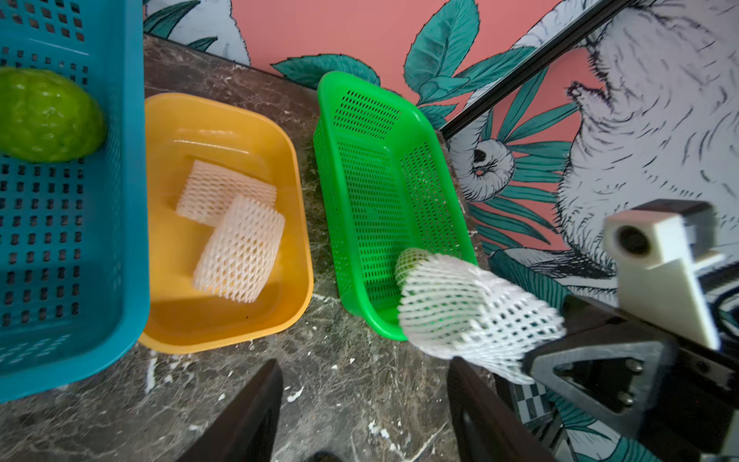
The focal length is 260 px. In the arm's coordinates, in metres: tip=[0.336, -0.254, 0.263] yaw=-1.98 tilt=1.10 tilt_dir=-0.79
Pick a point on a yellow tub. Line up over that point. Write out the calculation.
Yellow tub: at (201, 129)
Where the gripper would land: (220, 375)
Offset right in the image ≈ -0.089 m
Offset up in the image ≈ 0.245 m
Image right, in the arm's axes = (cos(yaw), sin(yaw)) = (cos(-1.98), sin(-1.98)) = (-0.398, -0.917)
Image up, in the arm's axes = (-sin(yaw), cos(yaw)) = (0.917, -0.398)
Move = offset right · image right + offset up · image up = -0.089 · (-0.398, -0.917) + 0.245 · (0.917, -0.398) = (0.260, -0.016) m
Goal = tip + move = (0.336, -0.254) + (0.260, -0.016) = (0.596, -0.270) m
Length of the move = √(0.260² + (-0.016)²) = 0.260 m
Lined up to begin with (within 0.02 m)? 0.260 ≥ 0.02, so no
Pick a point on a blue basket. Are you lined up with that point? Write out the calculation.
Blue basket: at (73, 207)
Where the gripper would land: (220, 375)
Offset right in the image ≈ -0.158 m
Offset up in the image ≈ 0.126 m
Image right, in the arm's axes = (cos(yaw), sin(yaw)) = (cos(-1.98), sin(-1.98)) = (-0.398, -0.917)
Image up, in the arm's axes = (-sin(yaw), cos(yaw)) = (0.917, -0.398)
Move = offset right · image right + offset up · image up = -0.158 · (-0.398, -0.917) + 0.126 · (0.917, -0.398) = (0.178, 0.095) m
Goal = tip + move = (0.336, -0.254) + (0.178, 0.095) = (0.514, -0.159) m
Length of the move = √(0.178² + 0.095²) = 0.202 m
Lined up (within 0.02 m)? 0.202 ≥ 0.02, so no
